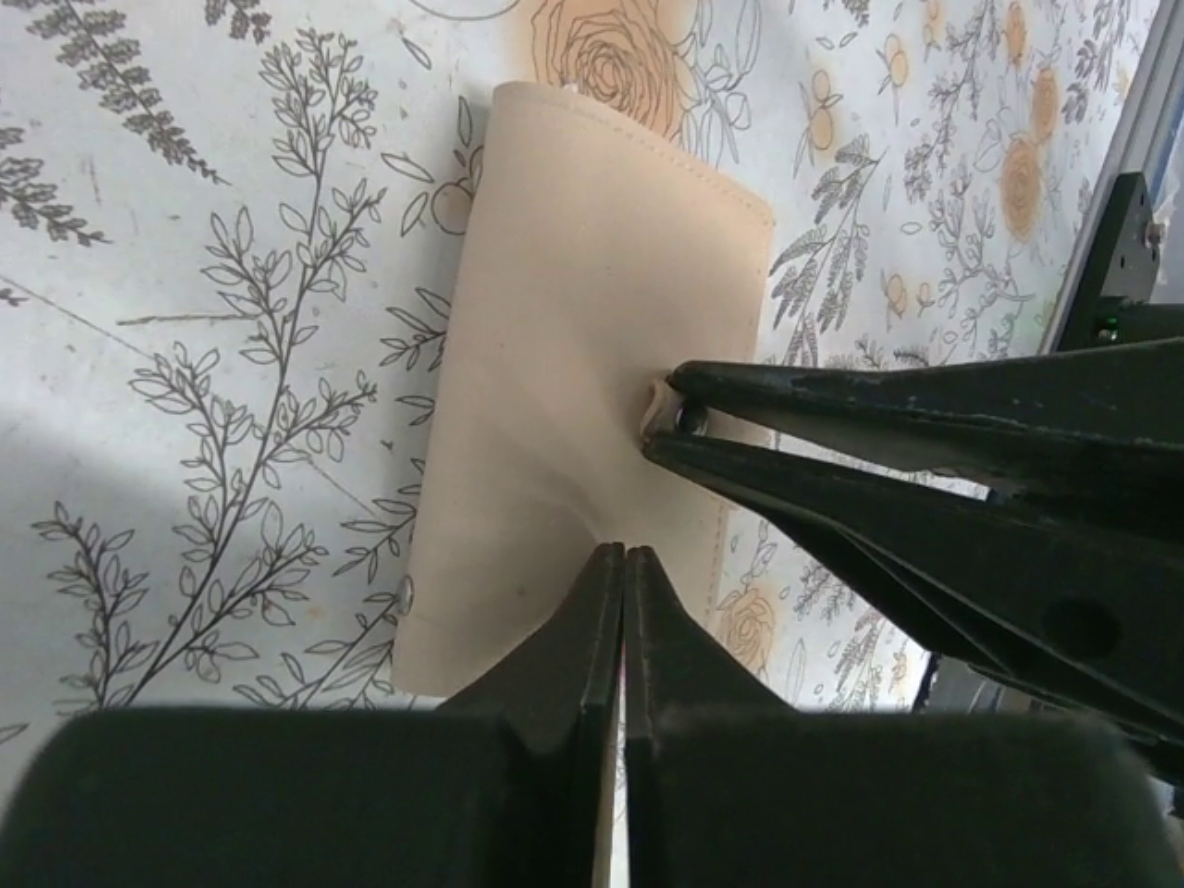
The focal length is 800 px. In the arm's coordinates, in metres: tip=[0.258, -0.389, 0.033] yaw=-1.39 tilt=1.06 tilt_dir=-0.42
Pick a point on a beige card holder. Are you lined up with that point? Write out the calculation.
Beige card holder: pixel (613, 263)
Where the gripper would land if lowered vertically: (553, 538)
Gap right in the image ≈ 0.001 m
Gap up in the image ≈ 0.054 m
Image right, in the arm's axes = (cos(yaw), sin(yaw)) = (cos(-1.39), sin(-1.39)) = (0.180, -0.984)
Image up, in the arm's axes = (-sin(yaw), cos(yaw)) = (0.984, 0.180)
Move = gap right × image right + gap up × image up = 0.001 × (0.180, -0.984) + 0.054 × (0.984, 0.180) = (0.053, 0.009) m
Target = tip + move = (0.258, -0.389) + (0.053, 0.009) = (0.311, -0.380) m
Distance to move = √(0.053² + 0.009²) = 0.054 m
Lined up (within 0.02 m)? 0.054 ≥ 0.02, so no
